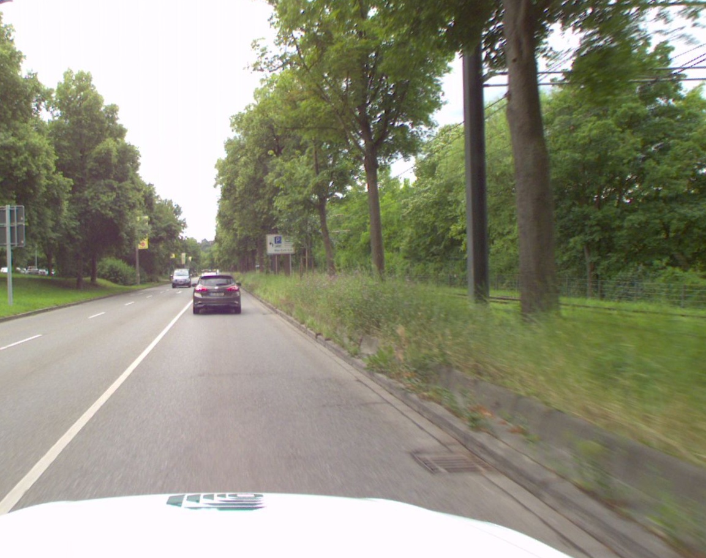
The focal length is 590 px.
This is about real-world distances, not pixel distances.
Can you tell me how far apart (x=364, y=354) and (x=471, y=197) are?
5.75 metres

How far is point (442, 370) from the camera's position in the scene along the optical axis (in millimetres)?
7346

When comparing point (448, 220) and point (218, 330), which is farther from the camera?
point (448, 220)

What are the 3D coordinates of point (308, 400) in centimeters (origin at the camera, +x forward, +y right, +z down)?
(704, -58, 140)

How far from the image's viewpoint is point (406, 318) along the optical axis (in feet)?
30.8

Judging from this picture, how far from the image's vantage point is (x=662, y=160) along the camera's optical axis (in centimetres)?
3303

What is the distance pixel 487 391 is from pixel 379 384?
2.21 m

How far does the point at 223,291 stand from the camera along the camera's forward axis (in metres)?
20.3

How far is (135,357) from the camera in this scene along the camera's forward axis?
32.8 feet

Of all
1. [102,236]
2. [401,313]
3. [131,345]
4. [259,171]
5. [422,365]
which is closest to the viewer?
[422,365]

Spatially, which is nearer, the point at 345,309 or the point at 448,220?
the point at 345,309

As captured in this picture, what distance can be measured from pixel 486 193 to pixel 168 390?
9.33 m

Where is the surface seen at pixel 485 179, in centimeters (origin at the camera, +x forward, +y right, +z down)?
(1443, 275, -221)

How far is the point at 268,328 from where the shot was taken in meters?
15.4

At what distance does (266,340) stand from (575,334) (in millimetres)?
7155

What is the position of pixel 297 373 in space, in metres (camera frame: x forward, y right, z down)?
(8.88, -0.89, 1.39)

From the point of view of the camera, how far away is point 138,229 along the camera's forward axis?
46.4 meters

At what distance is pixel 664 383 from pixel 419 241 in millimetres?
57138

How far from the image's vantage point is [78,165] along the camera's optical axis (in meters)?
40.9

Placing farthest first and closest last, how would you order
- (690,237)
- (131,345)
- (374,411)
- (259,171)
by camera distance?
(259,171) → (690,237) → (131,345) → (374,411)

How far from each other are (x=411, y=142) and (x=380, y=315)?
10.2 meters

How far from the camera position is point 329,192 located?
25.5 m

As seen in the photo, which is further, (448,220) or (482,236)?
(448,220)
